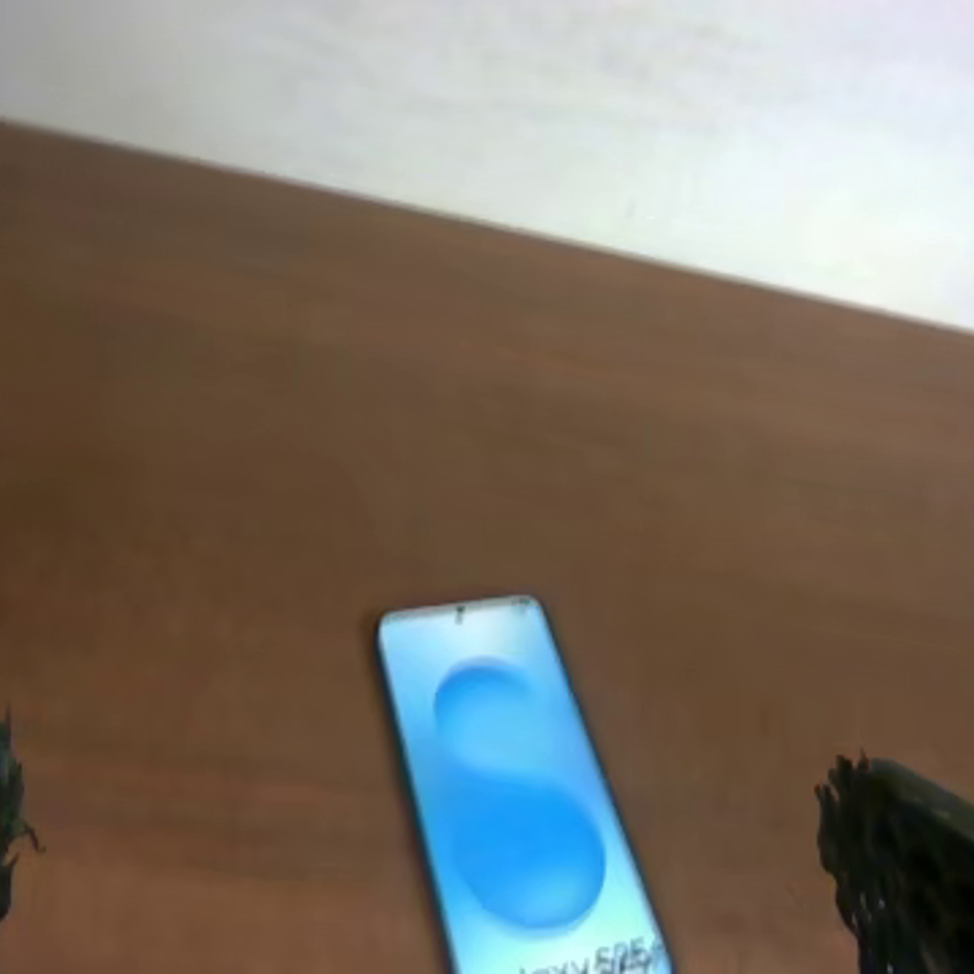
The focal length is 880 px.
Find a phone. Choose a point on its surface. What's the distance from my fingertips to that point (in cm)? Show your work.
Where the fingertips would meet: pixel (431, 800), depth: about 9.5 cm
Phone: pixel (537, 883), depth: about 30.7 cm
Ahead = object depth - fingertip depth = 30.7 - 9.5 = 21.2 cm
Right of the fingertips: about 3.5 cm
Down from the fingertips: about 10.4 cm
Distance = sqrt(ahead^2 + right^2 + down^2) = sqrt(21.2^2 + 3.5^2 + 10.4^2) = 23.9 cm
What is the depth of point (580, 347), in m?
0.517
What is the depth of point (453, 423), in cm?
45.5
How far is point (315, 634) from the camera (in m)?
0.360
